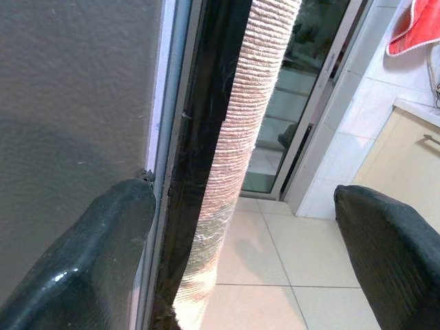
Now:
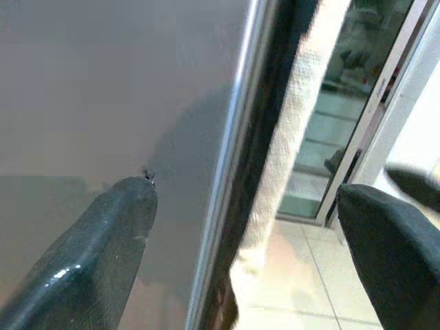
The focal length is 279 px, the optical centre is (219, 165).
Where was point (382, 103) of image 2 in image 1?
[331, 78]
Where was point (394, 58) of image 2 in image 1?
[342, 33]
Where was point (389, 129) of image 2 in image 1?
[338, 104]
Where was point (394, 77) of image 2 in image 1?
[342, 52]
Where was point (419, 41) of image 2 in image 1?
[365, 17]
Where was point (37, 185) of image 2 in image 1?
out of view
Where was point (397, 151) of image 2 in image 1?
[345, 125]
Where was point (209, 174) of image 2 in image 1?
hidden
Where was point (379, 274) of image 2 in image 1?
on the gripper
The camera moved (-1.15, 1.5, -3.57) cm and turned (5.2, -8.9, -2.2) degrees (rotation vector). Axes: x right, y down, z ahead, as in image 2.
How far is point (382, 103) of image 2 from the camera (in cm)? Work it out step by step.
In image 1: (331, 78)
Lens distortion: small
Without the rotation = (331, 78) rotated by (-5.2, 8.9, 2.2) degrees = (385, 105)
Disparity in x = 385 - 382 = 3 px, too small to triangulate
Depth ~ 123.2 cm
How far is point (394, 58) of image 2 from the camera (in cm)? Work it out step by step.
In image 1: (342, 33)
Lens distortion: small
Without the rotation = (342, 33) rotated by (-5.2, 8.9, 2.2) degrees = (397, 59)
Disparity in x = 397 - 394 = 3 px, too small to triangulate
Depth ~ 114.6 cm
